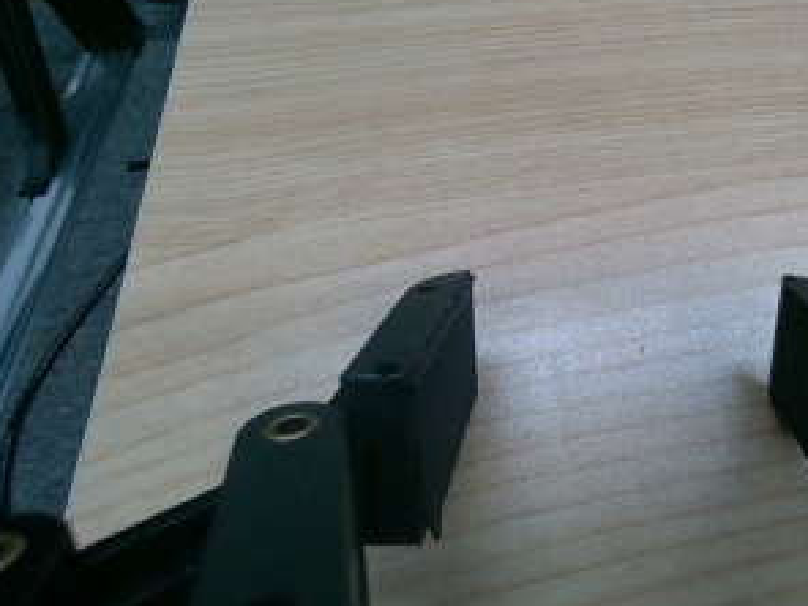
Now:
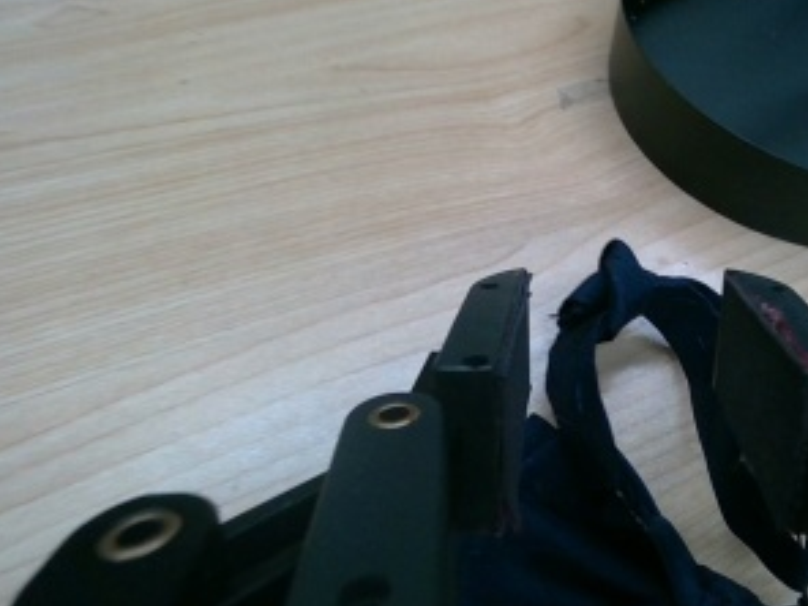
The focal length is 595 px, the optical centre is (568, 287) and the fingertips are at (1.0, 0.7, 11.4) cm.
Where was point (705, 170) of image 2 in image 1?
out of view
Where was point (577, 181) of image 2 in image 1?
out of view
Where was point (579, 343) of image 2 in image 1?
out of view
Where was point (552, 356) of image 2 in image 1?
out of view
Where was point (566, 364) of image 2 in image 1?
out of view
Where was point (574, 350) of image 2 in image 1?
out of view
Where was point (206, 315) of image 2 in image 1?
[594, 159]
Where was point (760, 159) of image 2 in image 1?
out of view
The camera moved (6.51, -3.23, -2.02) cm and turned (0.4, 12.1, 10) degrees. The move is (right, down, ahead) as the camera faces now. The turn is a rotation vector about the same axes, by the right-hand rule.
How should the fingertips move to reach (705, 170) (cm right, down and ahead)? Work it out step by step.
Match in image 1: out of view, so can't triangulate
Depth: about 18.1 cm
Right of the camera = (x - centre x) * depth / focal length = (705 - 568) * 18.1 / 595 = 4.2 cm
Down from the camera = (y - centre y) * depth / focal length = (170 - 287) * 18.1 / 595 = -3.6 cm
Offset = (right, down, depth) - fingertips = (4.2, -3.6, 18.1) - (1.0, 0.7, 11.4) = (3.2, -4.3, 6.7) cm
Between the fingers? no
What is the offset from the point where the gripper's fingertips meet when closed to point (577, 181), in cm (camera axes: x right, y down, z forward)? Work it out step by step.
Match in image 1: out of view, so can't triangulate
Depth: about 19.2 cm
Right of the camera = (x - centre x) * depth / focal length = (577 - 568) * 19.2 / 595 = 0.3 cm
Down from the camera = (y - centre y) * depth / focal length = (181 - 287) * 19.2 / 595 = -3.4 cm
Offset = (right, down, depth) - fingertips = (0.3, -3.4, 19.2) - (1.0, 0.7, 11.4) = (-0.7, -4.1, 7.8) cm
Between the fingers? no
